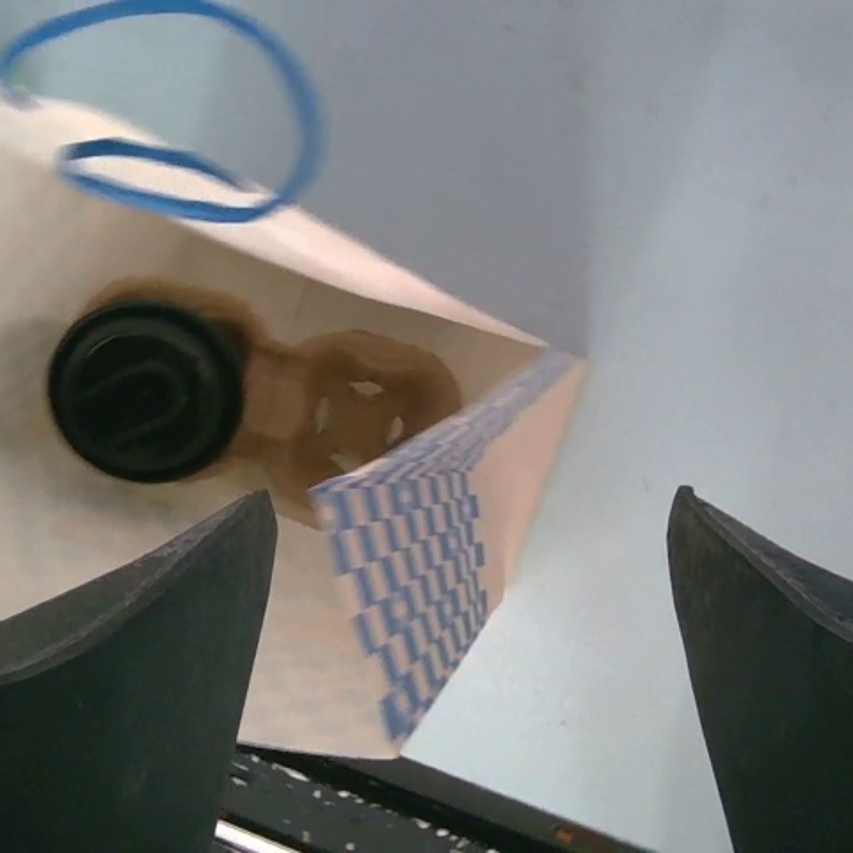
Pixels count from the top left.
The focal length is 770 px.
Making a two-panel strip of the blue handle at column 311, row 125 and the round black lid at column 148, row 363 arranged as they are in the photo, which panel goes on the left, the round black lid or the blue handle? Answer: The round black lid.
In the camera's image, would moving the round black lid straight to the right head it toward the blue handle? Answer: Yes.
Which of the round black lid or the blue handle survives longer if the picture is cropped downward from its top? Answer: The round black lid.
